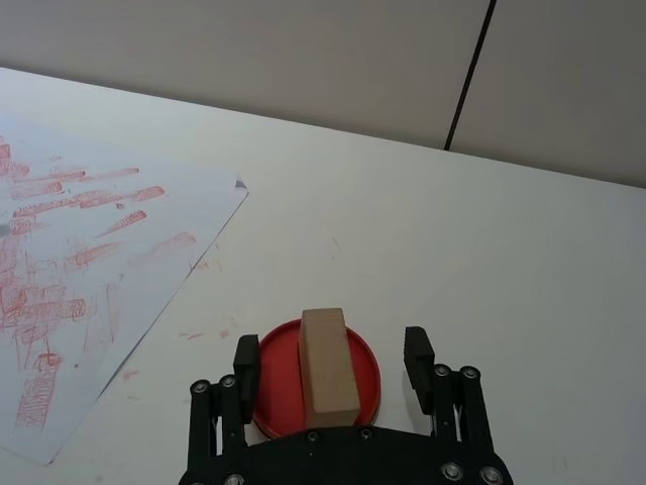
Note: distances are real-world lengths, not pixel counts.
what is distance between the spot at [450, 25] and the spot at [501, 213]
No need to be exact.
15 cm

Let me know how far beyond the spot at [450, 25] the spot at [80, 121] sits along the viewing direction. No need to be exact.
5 cm

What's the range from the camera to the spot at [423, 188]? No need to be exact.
32 cm

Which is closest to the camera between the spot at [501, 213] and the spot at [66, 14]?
the spot at [501, 213]

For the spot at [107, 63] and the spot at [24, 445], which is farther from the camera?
the spot at [107, 63]

